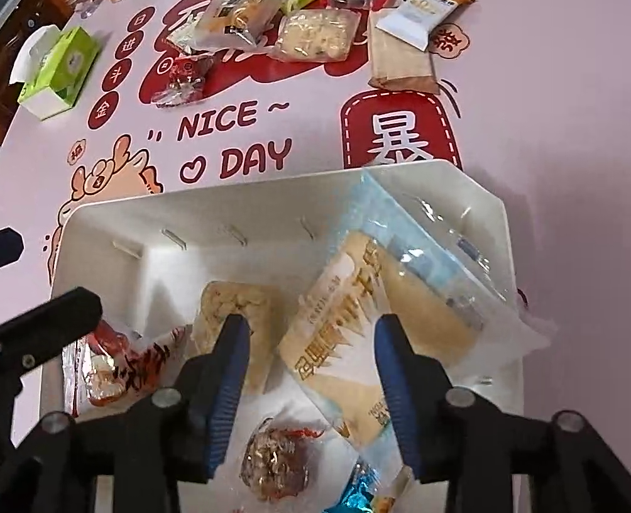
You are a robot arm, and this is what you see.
Q: Checking: how far is point x=524, y=205 from my camera right now?
A: 0.263 m B: 0.530 m
A: A
Q: Report the depth value at point x=105, y=347.
A: 0.242 m B: 0.077 m C: 0.137 m
A: A
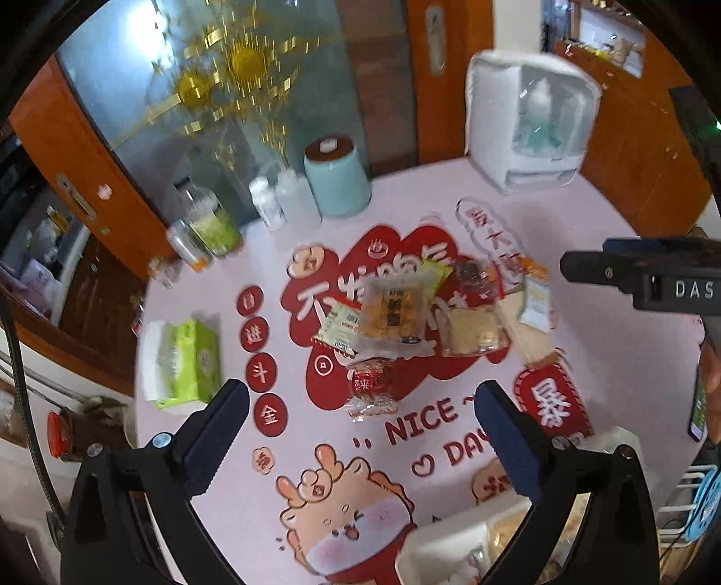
Q: Checking: how far is point x=319, y=159 from my camera right now?
A: 0.419 m B: 0.621 m
A: A
Q: Report the depth value at point x=183, y=123.
A: 0.109 m B: 0.349 m C: 0.195 m
A: B
